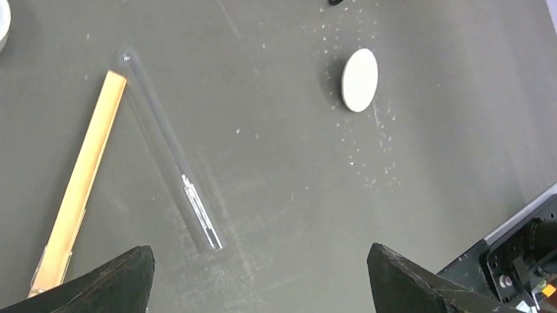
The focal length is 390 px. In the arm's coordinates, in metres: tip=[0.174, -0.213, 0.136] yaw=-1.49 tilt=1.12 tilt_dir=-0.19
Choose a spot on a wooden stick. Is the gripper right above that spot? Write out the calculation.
Wooden stick: at (48, 278)
Spot straight below the gripper: (171, 262)
Error right in the picture ≈ -0.072 m
Error up in the picture ≈ -0.010 m
Picture right, in the arm's axes = (cos(yaw), sin(yaw)) = (cos(-1.49), sin(-1.49)) = (0.081, -0.997)
Picture up, in the arm's axes = (-sin(yaw), cos(yaw)) = (0.997, 0.081)
Move = error right * picture right + error up * picture up = -0.072 * (0.081, -0.997) + (-0.010) * (0.997, 0.081) = (-0.016, 0.071) m
Goal = tip + move = (0.174, -0.213) + (-0.016, 0.071) = (0.158, -0.142) m
Length of the move = sqrt((-0.016)^2 + 0.071^2) = 0.073 m
Lined up (within 0.02 m)? 0.073 >= 0.02, so no
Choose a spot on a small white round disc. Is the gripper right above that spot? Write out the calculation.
Small white round disc: at (360, 81)
Spot straight below the gripper: (171, 262)
Error right in the picture ≈ 0.155 m
Error up in the picture ≈ 0.160 m
Picture right, in the arm's axes = (cos(yaw), sin(yaw)) = (cos(-1.49), sin(-1.49)) = (0.081, -0.997)
Picture up, in the arm's axes = (-sin(yaw), cos(yaw)) = (0.997, 0.081)
Move = error right * picture right + error up * picture up = 0.155 * (0.081, -0.997) + 0.160 * (0.997, 0.081) = (0.172, -0.142) m
Goal = tip + move = (0.174, -0.213) + (0.172, -0.142) = (0.346, -0.355) m
Length of the move = sqrt(0.172^2 + (-0.142)^2) = 0.223 m
Lined up (within 0.02 m)? 0.223 >= 0.02, so no
